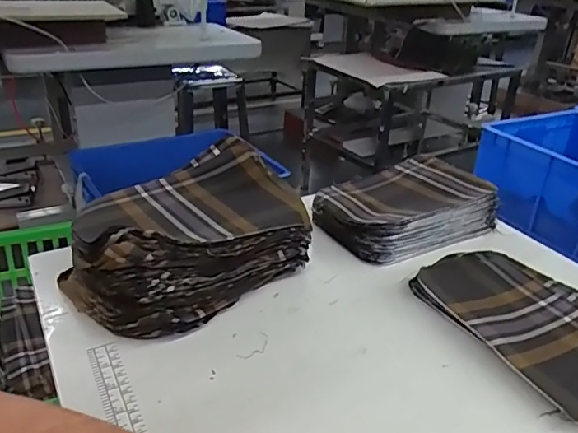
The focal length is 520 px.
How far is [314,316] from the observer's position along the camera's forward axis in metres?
0.487

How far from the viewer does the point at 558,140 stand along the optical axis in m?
1.424

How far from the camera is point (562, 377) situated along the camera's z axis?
41.8cm

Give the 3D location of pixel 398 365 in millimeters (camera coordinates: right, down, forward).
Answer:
(91, 124, 437)

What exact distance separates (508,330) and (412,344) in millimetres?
85

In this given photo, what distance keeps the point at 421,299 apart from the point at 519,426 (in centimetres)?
14.7

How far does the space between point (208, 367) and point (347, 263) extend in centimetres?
21.3

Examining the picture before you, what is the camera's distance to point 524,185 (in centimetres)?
119.4

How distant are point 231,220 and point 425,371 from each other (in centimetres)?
21.4

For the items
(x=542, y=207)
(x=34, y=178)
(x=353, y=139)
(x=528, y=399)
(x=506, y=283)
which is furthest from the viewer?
(x=353, y=139)

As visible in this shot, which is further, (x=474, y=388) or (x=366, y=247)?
(x=366, y=247)

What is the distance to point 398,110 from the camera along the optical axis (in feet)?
9.378

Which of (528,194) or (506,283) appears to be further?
(528,194)

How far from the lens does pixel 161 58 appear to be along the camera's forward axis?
1.663 meters

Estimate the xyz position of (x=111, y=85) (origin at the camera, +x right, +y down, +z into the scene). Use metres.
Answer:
(-0.569, -0.421, 1.683)

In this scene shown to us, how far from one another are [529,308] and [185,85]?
1858 millimetres

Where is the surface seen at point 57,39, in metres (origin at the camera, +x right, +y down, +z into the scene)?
(-0.623, -0.477, 1.409)

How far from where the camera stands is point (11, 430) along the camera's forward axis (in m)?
0.231

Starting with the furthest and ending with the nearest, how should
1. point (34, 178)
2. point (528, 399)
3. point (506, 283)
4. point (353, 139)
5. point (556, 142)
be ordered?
point (353, 139) → point (34, 178) → point (556, 142) → point (506, 283) → point (528, 399)

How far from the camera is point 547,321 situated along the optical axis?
0.484m

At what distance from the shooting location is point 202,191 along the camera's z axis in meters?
0.533

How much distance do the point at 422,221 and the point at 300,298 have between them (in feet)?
0.533

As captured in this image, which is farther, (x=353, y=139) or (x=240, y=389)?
(x=353, y=139)
